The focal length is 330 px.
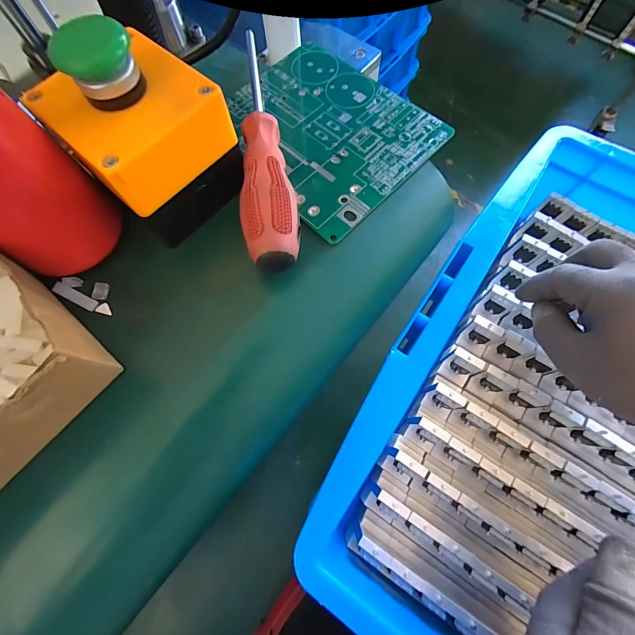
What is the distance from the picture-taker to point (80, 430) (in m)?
0.180

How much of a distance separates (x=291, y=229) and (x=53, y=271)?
0.463 ft

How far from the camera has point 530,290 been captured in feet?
0.843

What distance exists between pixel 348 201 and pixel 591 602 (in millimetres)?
242

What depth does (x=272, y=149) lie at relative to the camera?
199 millimetres

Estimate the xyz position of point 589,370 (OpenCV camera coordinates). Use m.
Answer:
(0.171, 0.033, 0.209)

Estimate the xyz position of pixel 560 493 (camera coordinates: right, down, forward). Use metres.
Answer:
(0.198, 0.144, 0.272)

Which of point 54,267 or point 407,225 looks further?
point 407,225

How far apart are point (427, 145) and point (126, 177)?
0.603ft

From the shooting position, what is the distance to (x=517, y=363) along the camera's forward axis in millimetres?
300

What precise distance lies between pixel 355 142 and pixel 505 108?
4.931 ft

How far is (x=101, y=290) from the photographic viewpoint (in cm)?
19.7

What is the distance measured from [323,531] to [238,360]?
0.396ft

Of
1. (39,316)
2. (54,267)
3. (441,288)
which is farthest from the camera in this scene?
(441,288)

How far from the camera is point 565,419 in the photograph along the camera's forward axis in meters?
0.261

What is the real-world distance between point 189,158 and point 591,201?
37.5 cm

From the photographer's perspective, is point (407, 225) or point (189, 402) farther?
point (407, 225)

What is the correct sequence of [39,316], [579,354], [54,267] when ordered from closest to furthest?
[39,316], [54,267], [579,354]

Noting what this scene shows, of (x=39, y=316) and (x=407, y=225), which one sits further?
(x=407, y=225)

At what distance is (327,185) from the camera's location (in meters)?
0.216

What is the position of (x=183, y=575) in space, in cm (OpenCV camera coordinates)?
(-36.9, 71.0, 91.5)

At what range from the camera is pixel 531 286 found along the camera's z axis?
254mm

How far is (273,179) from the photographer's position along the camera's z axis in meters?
0.181
